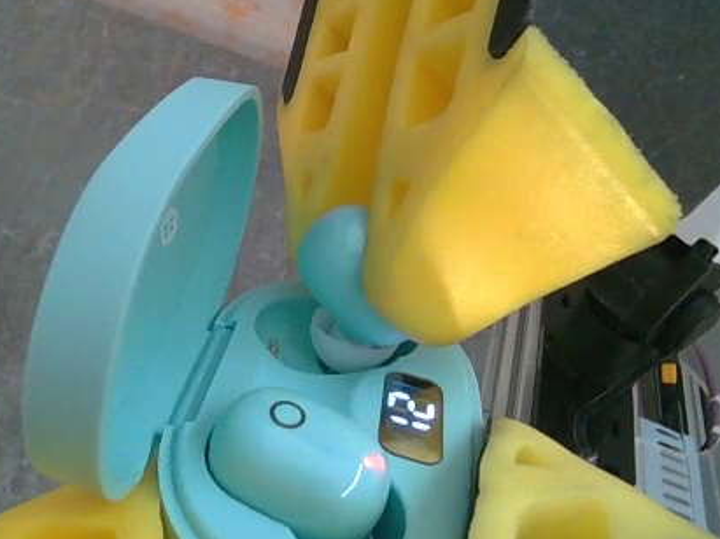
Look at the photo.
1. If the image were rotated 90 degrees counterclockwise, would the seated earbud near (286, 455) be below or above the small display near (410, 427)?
below
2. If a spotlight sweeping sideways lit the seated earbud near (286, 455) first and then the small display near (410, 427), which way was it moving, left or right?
right
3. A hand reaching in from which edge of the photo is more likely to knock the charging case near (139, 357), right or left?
left
